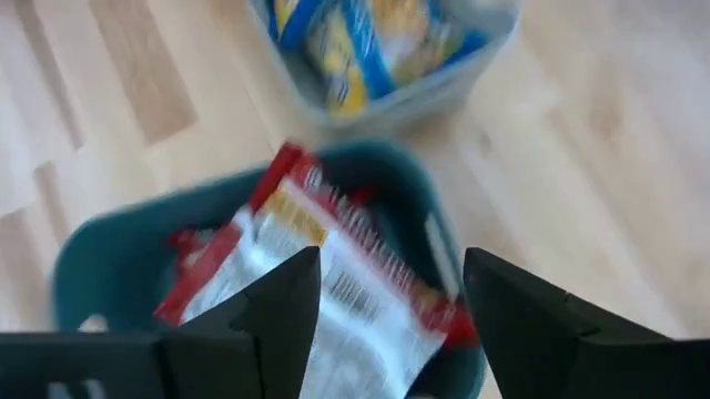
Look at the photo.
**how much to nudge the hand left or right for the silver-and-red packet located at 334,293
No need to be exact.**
left 2 cm

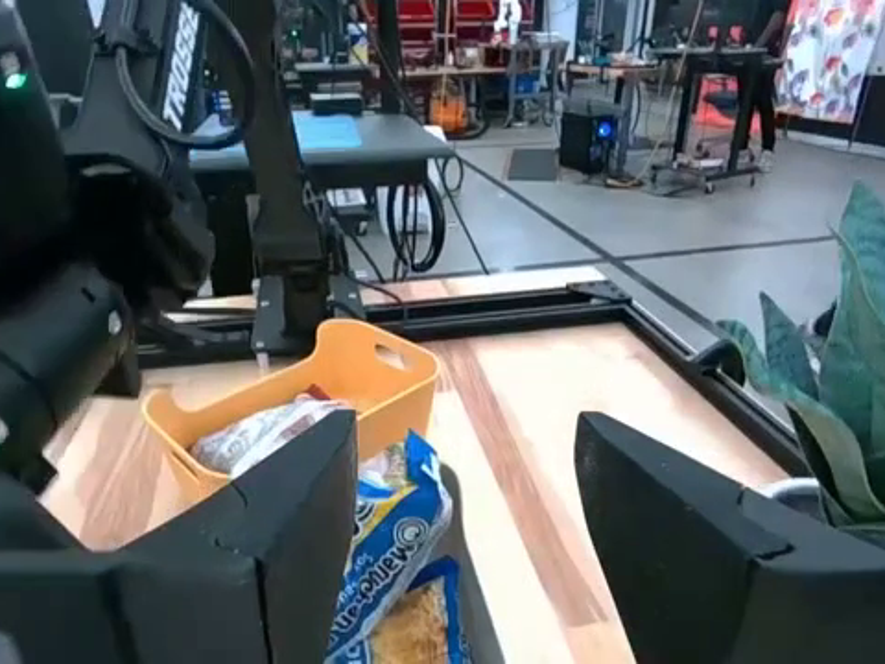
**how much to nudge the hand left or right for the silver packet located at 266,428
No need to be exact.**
left 12 cm

